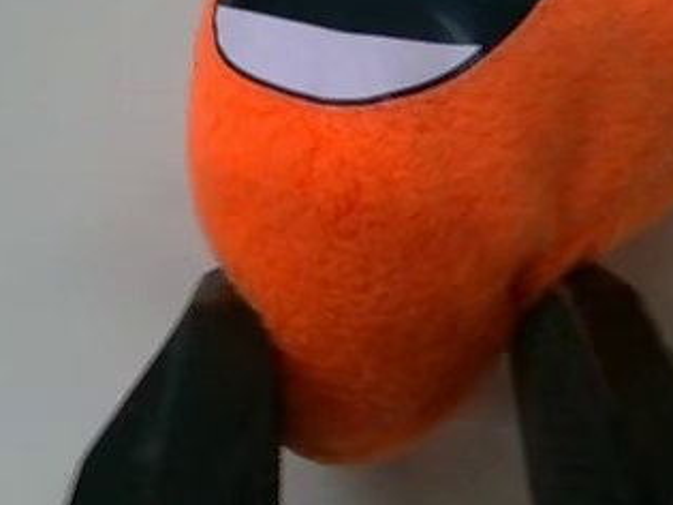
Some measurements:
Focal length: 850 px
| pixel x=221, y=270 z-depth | 92 millimeters |
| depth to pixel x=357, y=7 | 82 millimeters |
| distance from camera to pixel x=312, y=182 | 78 millimeters |
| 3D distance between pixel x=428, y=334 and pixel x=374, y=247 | 10 millimeters |
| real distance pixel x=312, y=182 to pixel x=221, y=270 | 20 millimeters |
